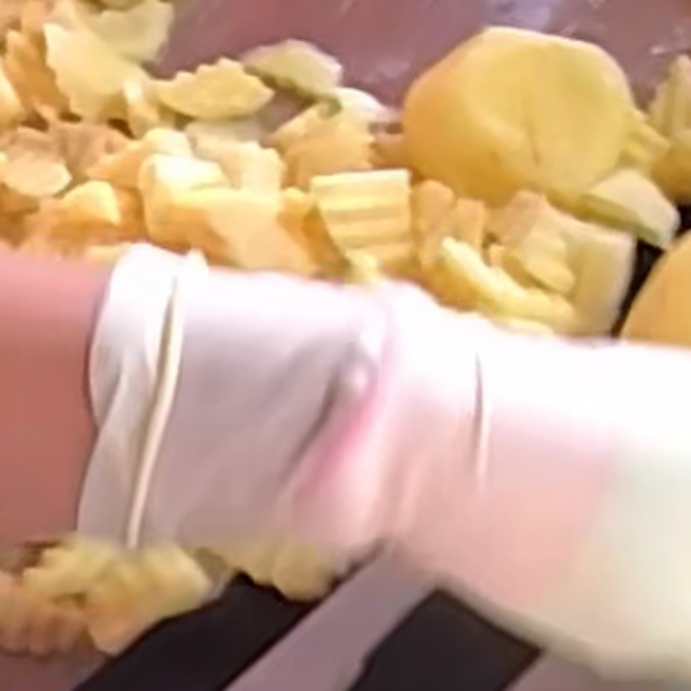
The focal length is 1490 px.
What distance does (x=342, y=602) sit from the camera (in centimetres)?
39.0

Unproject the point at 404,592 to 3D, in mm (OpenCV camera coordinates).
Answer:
(15, 63, 388)

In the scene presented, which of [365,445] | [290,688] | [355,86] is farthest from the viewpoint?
[355,86]

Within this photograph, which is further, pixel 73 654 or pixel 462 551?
pixel 73 654

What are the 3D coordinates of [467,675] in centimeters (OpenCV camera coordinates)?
(3.1, 8.1, 37.9)

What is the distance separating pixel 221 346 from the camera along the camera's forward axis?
11.24 inches

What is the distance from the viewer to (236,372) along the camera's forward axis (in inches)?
11.14

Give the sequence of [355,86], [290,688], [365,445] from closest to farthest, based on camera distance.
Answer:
[365,445] → [290,688] → [355,86]

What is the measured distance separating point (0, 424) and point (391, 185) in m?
0.158

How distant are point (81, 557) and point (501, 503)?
16.4cm

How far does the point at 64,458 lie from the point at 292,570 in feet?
0.369

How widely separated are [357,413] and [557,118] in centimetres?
17.5

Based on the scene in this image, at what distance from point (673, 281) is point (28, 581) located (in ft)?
0.610

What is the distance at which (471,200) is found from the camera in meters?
0.425

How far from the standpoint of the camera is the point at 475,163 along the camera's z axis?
1.401ft

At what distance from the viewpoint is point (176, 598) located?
402 mm

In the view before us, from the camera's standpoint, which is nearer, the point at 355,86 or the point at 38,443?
the point at 38,443

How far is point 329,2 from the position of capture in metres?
0.499

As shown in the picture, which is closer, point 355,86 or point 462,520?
point 462,520

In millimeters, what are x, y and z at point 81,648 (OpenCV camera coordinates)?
(-67, 77, 403)

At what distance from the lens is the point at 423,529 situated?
28.5 centimetres

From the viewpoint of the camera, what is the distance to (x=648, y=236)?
0.417 m

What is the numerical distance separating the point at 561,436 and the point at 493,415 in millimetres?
13
